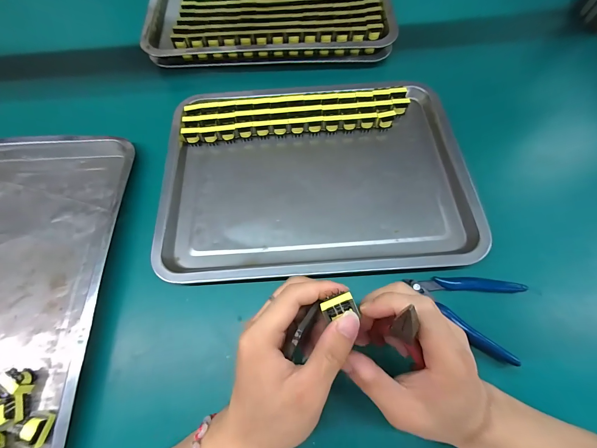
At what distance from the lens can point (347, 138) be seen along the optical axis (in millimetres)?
402

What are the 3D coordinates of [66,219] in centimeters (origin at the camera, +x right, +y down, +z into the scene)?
(-29.7, -0.6, 35.6)

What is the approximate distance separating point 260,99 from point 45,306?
363 millimetres

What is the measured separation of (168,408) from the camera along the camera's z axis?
0.28m

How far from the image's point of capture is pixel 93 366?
279 mm

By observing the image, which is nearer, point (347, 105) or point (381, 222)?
point (381, 222)

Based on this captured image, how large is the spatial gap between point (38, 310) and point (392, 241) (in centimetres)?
40.6

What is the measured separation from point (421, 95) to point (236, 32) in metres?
0.29

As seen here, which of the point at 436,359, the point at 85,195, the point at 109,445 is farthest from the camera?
the point at 85,195

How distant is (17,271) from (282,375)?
358mm

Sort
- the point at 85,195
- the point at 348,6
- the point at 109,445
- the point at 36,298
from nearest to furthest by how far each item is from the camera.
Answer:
the point at 109,445 → the point at 36,298 → the point at 85,195 → the point at 348,6

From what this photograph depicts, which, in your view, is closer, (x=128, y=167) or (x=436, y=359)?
(x=436, y=359)

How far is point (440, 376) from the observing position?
0.622 feet

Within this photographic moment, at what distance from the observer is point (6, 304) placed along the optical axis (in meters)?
0.32

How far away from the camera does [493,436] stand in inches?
8.06

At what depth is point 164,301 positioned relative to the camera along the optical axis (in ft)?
1.04

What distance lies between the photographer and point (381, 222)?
33.6 centimetres

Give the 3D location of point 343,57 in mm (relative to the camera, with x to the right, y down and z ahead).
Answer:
(74, -275, 452)

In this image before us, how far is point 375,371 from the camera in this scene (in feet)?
0.67

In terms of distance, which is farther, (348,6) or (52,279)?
(348,6)

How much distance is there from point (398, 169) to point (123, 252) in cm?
35.5

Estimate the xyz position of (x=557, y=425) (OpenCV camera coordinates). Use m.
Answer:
(0.202, 0.156, 0.225)

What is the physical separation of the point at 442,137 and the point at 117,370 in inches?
18.30
